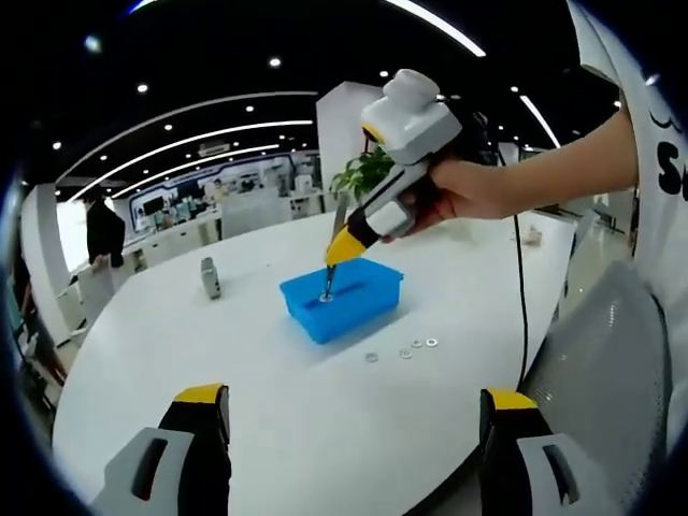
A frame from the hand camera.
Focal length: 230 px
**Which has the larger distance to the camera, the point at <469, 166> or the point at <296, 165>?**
The farther one is the point at <296, 165>.

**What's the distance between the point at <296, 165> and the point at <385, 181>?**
Approximately 571.6 centimetres.

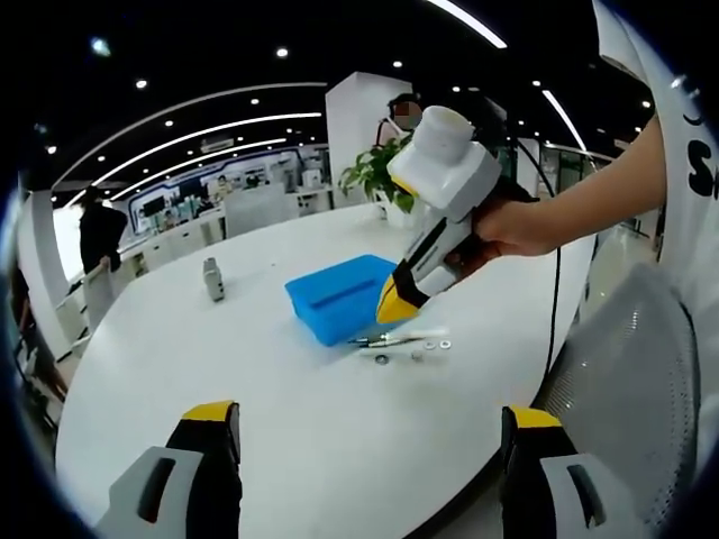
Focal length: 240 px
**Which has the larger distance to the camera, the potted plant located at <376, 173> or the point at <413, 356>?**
The farther one is the potted plant located at <376, 173>.

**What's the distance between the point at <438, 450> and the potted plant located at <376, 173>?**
Approximately 72.8 centimetres.

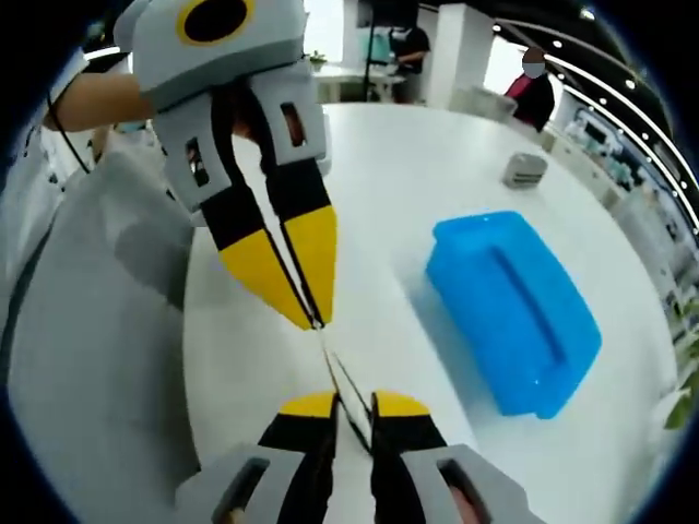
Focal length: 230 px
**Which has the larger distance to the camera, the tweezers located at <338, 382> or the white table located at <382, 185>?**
The farther one is the white table.

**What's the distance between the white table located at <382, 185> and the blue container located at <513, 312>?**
Approximately 22.4 centimetres.

